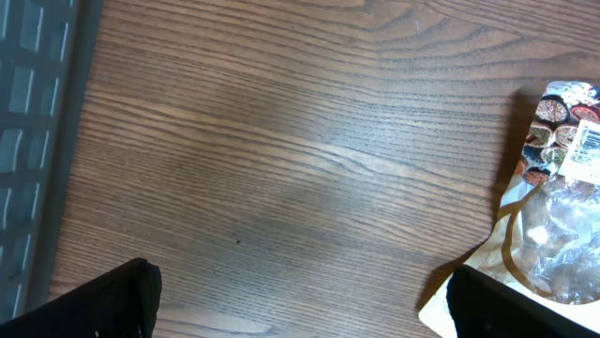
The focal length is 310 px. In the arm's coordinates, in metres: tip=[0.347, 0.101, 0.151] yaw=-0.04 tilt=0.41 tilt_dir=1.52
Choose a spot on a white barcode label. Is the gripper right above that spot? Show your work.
White barcode label: pixel (579, 168)
Spot straight below the gripper: (299, 202)
Error right in the image ≈ 0.190 m
Error up in the image ≈ 0.032 m
Image right, in the arm's axes = (cos(yaw), sin(yaw)) = (cos(-0.04), sin(-0.04)) = (0.999, -0.040)
Image up, in the arm's axes = (-sin(yaw), cos(yaw)) = (0.040, 0.999)
Move = error right × image right + error up × image up = 0.190 × (0.999, -0.040) + 0.032 × (0.040, 0.999) = (0.191, 0.024) m
Target = tip + move = (0.347, 0.101) + (0.191, 0.024) = (0.538, 0.125) m
Length of the move = √(0.191² + 0.024²) = 0.193 m
Lined up (within 0.02 m)? 0.193 ≥ 0.02, so no
